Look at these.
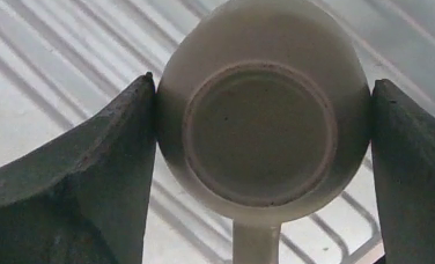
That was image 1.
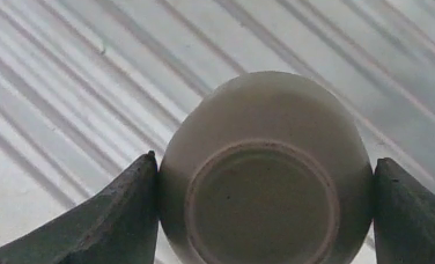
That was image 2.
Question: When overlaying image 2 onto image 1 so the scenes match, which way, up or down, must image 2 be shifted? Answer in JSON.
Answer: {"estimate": "up"}

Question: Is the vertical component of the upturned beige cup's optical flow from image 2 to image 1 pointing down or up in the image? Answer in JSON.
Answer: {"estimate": "up"}

